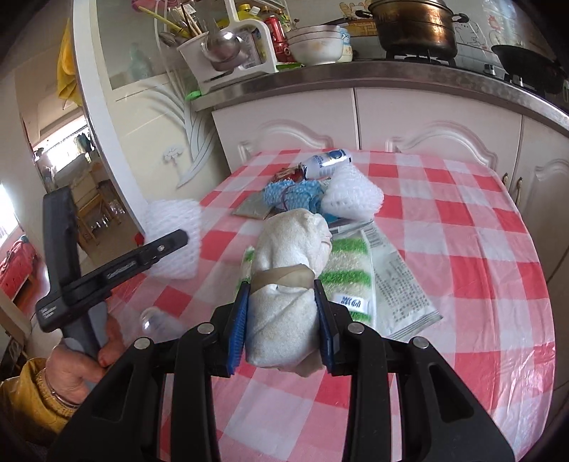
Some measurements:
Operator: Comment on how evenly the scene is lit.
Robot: The lighting is uneven, with the left edge blown out by bright daylight while the kitchen itself is more softly lit.
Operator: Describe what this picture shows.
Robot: A hand-held black gripper is in a kitchen, in front of a table with a checked cloth that holds assorted packets and wrapped items, with cookware on the counter behind.
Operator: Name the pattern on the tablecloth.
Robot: Red and white checks
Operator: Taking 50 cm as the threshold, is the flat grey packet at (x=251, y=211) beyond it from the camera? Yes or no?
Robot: no
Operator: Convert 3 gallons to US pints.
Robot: Three US gallons equal 24 US pints.
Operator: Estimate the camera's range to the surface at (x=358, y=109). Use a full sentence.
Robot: The distance between the lens and the surface at (x=358, y=109) is 39.0 cm.
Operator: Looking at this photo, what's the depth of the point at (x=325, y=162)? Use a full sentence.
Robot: In this image, the depth of the point at (x=325, y=162) is roughly 34.5 cm.
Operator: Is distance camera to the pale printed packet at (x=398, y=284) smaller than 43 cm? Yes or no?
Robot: yes
